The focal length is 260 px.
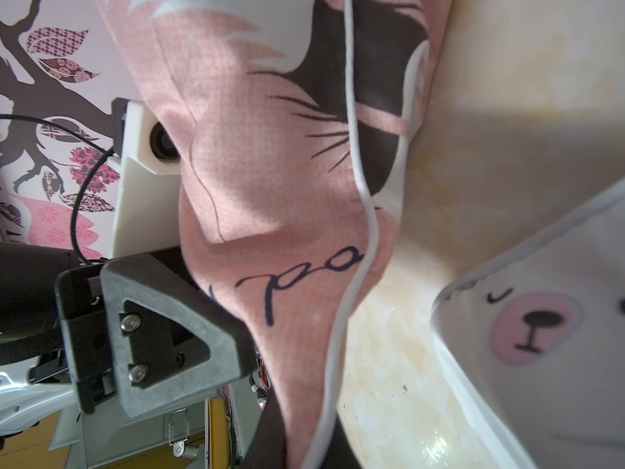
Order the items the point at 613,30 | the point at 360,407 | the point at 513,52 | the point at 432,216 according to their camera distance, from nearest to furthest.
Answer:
the point at 613,30 → the point at 513,52 → the point at 432,216 → the point at 360,407

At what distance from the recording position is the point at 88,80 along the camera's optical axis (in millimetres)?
438

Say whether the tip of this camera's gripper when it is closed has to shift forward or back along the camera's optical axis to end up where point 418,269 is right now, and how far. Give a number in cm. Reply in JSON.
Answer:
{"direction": "forward", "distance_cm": 5.0}

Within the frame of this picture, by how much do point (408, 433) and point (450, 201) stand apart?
0.422 ft

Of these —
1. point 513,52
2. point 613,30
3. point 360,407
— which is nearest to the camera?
point 613,30

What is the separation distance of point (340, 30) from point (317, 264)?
0.078m

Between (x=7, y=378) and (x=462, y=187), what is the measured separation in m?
0.365

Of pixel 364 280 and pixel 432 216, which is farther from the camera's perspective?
pixel 432 216

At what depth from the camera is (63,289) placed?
4.79 inches

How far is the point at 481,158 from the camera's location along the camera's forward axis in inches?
4.45

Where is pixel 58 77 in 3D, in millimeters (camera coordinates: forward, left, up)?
(419, 425, 244)

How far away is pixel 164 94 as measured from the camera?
95mm

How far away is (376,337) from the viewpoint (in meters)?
0.180

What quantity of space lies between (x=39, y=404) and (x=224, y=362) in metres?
0.252

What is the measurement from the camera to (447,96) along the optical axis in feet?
0.406

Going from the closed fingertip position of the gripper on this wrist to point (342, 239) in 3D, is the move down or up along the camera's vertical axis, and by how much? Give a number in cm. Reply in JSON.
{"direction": "up", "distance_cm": 4.7}

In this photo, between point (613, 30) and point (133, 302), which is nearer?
point (613, 30)

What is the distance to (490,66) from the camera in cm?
10.7

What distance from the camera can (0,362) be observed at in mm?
152

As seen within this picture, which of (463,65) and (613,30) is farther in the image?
(463,65)

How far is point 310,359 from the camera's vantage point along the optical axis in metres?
0.071

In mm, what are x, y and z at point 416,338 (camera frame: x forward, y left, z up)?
(149, -58, -54)

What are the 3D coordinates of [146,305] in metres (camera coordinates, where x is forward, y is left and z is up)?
(0.111, 0.071, -0.028)

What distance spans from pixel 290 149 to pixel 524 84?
0.088 meters

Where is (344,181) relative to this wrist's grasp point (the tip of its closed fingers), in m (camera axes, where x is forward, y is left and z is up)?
(0.001, -0.014, 0.067)

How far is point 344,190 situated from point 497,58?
7.9 centimetres

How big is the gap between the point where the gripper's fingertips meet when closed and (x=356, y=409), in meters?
0.140
